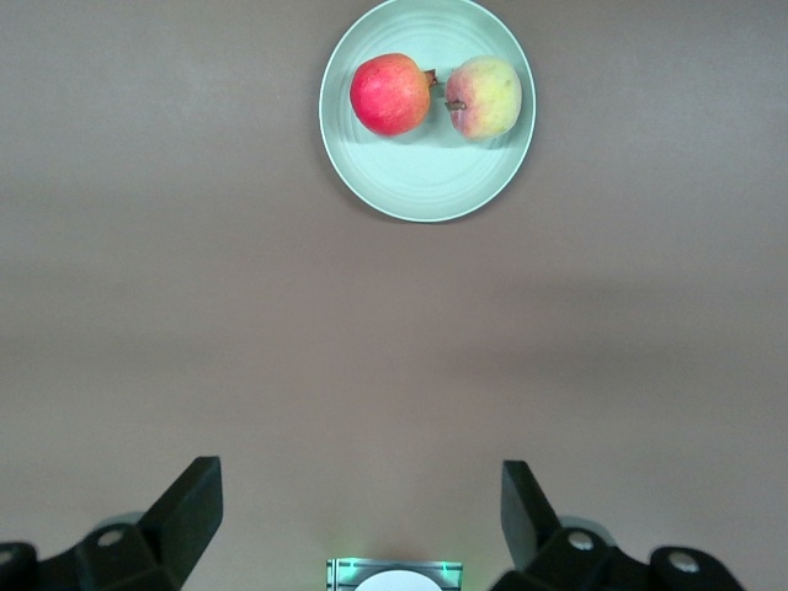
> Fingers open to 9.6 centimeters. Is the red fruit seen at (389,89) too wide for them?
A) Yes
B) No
B)
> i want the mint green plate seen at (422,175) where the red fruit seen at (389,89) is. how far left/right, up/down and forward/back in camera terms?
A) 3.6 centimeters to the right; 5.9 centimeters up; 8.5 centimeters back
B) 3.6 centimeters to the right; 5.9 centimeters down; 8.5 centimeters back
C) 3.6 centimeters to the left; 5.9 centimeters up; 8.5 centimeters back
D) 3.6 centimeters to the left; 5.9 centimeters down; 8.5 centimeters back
C)
